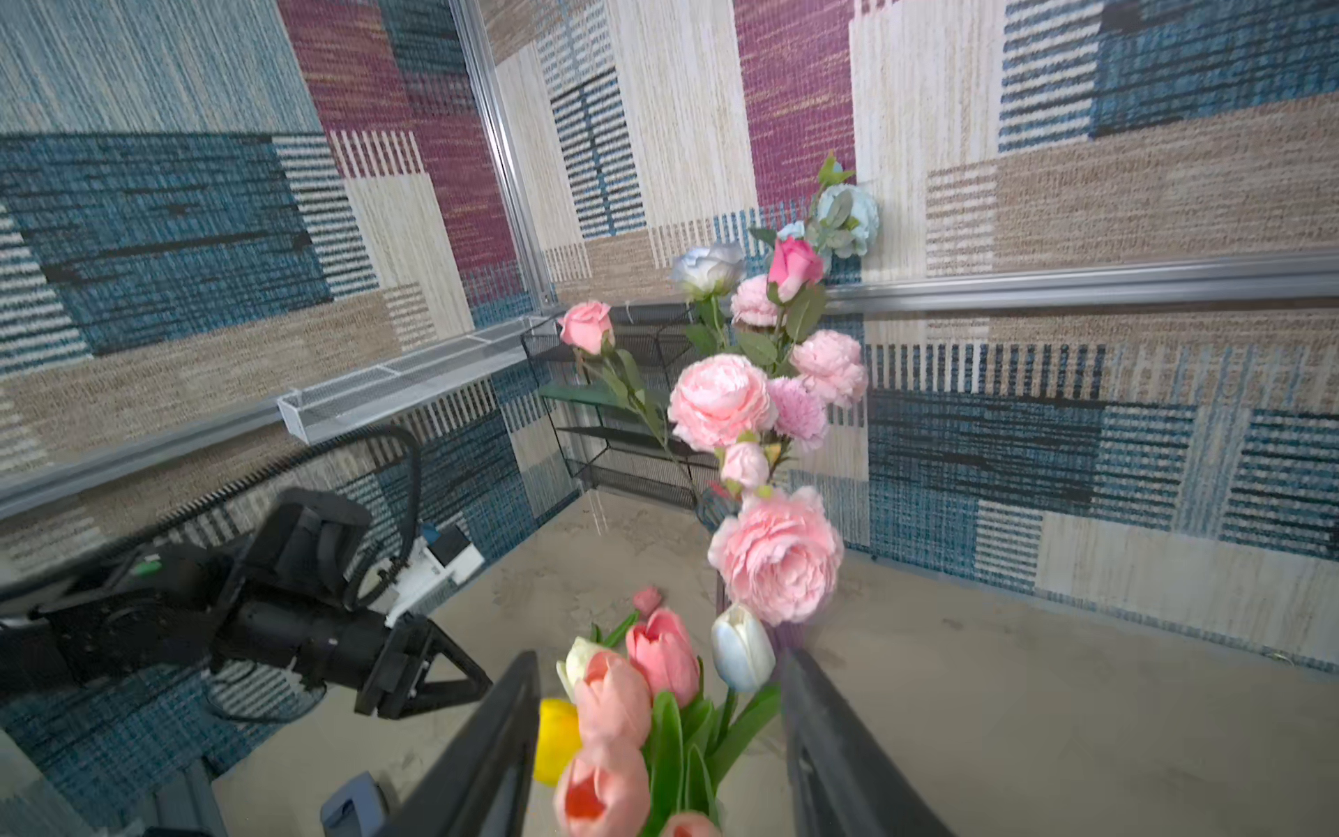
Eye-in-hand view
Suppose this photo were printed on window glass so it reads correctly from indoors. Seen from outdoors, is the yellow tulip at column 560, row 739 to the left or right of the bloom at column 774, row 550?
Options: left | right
right
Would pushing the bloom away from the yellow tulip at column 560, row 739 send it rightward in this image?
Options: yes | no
yes
